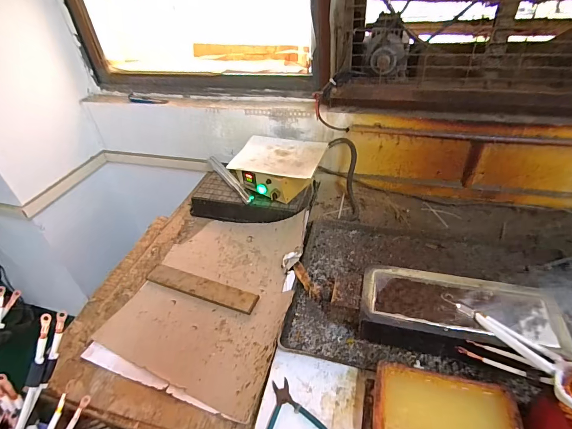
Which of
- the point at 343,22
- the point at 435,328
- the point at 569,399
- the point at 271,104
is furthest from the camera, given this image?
the point at 271,104

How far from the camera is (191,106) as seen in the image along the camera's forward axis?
44.18 inches

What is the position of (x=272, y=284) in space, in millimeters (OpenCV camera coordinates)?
(-32, 169, 790)

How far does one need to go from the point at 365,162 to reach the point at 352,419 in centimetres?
73.3

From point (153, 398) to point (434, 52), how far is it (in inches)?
41.21

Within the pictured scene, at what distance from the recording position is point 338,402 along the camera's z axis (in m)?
0.56

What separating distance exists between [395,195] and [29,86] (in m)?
1.25

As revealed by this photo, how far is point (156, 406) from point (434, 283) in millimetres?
582

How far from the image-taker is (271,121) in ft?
3.51

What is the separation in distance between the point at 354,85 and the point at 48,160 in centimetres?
111.6

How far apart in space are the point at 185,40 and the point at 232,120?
0.981 feet

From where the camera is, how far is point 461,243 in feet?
2.75

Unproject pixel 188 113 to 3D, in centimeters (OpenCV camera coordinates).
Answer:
(-34.2, -35.5, 114.6)

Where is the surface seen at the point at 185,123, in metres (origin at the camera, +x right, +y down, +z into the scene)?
(-0.364, -0.331, 1.181)

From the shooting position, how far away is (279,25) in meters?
0.97

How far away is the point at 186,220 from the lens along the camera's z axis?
1023 millimetres

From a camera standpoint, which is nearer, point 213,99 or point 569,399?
point 569,399

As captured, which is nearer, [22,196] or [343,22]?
[343,22]

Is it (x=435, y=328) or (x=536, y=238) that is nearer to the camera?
(x=435, y=328)

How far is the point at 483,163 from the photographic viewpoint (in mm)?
944

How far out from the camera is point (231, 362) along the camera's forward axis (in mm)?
660

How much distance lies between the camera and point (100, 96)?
1240mm

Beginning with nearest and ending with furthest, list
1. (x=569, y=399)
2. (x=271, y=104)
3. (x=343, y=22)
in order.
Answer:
(x=569, y=399), (x=343, y=22), (x=271, y=104)
